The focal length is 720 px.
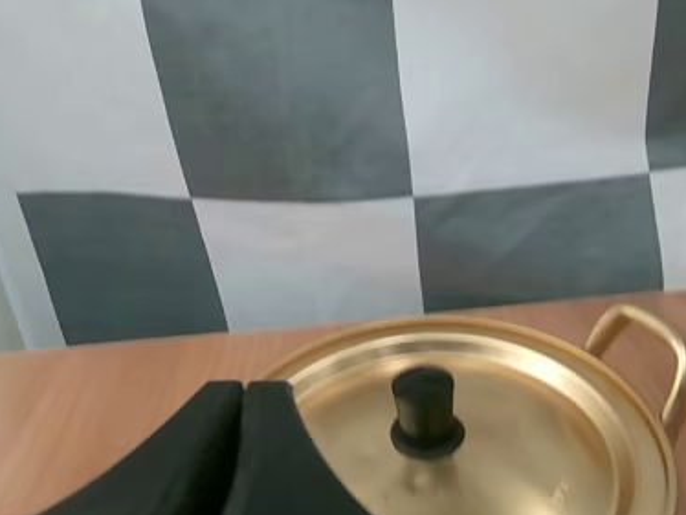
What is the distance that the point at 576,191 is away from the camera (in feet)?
1.539

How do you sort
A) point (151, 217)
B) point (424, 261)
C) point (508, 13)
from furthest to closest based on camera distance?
1. point (151, 217)
2. point (424, 261)
3. point (508, 13)

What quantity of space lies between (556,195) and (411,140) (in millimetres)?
102

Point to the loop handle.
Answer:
(652, 352)

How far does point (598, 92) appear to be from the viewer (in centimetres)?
44.8

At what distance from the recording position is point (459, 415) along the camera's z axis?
278 mm

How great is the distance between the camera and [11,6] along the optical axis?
1.495ft

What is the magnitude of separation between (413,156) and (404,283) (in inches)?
3.39

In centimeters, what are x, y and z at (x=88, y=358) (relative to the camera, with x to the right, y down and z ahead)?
(-17.2, 6.8, 48.1)

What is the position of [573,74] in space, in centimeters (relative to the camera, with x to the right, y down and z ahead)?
(14.3, -11.5, 44.3)

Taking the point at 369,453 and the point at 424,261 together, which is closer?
the point at 369,453

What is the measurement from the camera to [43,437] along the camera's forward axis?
16.25 inches

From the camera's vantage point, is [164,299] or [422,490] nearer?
[422,490]

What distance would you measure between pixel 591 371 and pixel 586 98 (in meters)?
0.219

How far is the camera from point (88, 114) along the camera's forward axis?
0.481 meters

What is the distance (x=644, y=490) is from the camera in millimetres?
240

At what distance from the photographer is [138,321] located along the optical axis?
0.582 meters

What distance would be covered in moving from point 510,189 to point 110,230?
0.294 metres
